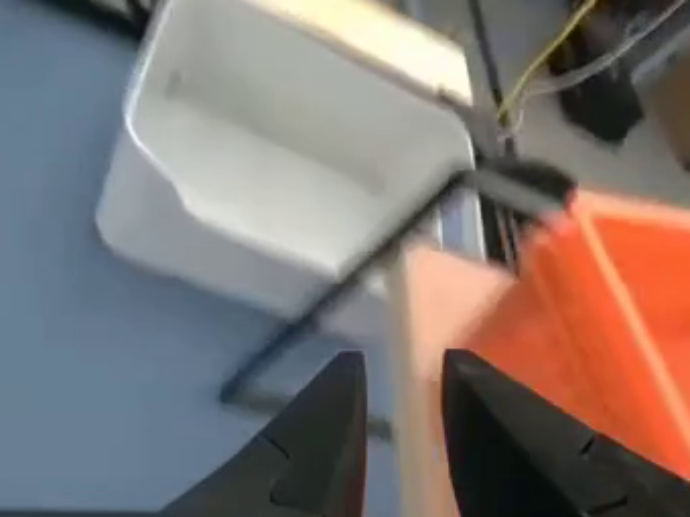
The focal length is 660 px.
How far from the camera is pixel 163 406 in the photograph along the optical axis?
0.982 feet

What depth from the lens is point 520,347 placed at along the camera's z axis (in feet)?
0.588

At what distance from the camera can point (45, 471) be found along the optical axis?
258 millimetres

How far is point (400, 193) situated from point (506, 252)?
3.98 inches

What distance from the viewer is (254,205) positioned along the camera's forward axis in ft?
1.285

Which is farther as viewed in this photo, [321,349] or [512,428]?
[321,349]

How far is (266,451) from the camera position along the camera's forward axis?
0.069 m

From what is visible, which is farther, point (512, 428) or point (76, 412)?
point (76, 412)

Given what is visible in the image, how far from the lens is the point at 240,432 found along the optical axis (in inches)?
12.36

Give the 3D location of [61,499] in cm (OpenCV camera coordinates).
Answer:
(-11.2, 9.5, 25.5)

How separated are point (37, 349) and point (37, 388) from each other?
1.8 cm

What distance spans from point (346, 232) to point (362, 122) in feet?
0.231

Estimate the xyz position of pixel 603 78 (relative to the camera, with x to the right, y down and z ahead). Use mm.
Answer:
(1057, -739, 2694)

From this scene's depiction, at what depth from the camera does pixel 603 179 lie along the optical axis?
2555 mm

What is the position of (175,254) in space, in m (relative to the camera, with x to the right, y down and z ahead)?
(-0.084, -0.002, 0.322)

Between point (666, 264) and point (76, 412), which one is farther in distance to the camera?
point (76, 412)

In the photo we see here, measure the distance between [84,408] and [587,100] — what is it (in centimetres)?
273.8

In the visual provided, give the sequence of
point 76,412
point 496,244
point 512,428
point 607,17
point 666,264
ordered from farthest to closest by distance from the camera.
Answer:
point 607,17 → point 496,244 → point 76,412 → point 666,264 → point 512,428

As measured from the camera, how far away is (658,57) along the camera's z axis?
2.850 metres

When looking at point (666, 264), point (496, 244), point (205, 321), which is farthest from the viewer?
point (496, 244)

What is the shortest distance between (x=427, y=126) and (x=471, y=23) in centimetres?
238.9

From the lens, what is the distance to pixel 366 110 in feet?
1.344
